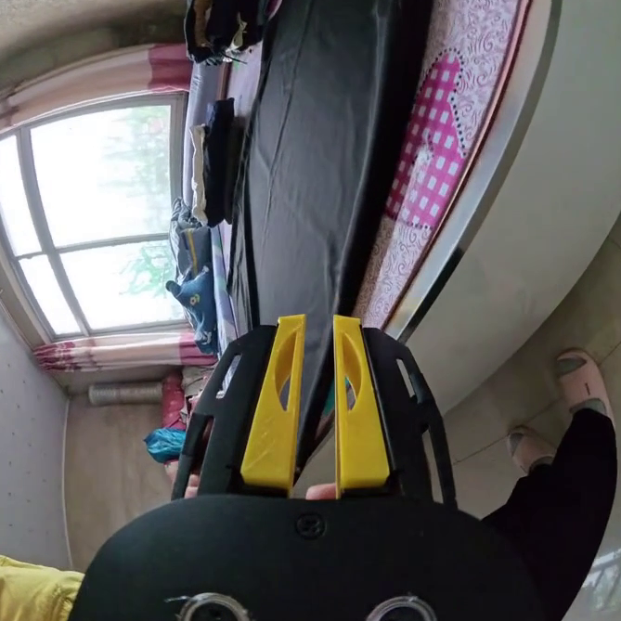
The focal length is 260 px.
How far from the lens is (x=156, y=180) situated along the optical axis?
5.917 feet

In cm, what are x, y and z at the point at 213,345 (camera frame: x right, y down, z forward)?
(-58.3, 20.8, 150.2)

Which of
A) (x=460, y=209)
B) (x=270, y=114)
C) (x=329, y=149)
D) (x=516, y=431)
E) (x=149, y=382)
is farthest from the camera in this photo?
(x=149, y=382)

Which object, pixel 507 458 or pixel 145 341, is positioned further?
pixel 145 341

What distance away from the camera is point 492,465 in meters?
0.776

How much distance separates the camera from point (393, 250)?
0.160 metres

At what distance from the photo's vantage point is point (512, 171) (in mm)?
90

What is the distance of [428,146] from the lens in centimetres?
11.9

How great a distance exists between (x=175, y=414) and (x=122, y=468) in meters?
1.081

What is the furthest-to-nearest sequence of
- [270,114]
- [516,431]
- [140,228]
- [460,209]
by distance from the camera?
[140,228]
[516,431]
[270,114]
[460,209]

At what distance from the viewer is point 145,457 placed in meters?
2.490

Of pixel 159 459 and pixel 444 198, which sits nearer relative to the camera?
pixel 444 198

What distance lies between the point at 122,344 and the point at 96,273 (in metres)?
0.848

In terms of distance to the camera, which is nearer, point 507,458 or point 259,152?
point 259,152

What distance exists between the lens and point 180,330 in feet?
9.201

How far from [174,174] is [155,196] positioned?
277mm

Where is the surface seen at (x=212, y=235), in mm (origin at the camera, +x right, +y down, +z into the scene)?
(-591, -457, 1480)

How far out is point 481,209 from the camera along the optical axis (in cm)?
10.6

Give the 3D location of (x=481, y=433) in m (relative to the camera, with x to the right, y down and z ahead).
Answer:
(0.686, 0.479, 0.841)

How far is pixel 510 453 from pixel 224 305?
1.310 m

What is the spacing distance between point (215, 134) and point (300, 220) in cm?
59.3

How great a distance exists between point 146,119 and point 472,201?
7.533ft

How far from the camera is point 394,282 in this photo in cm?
16.3
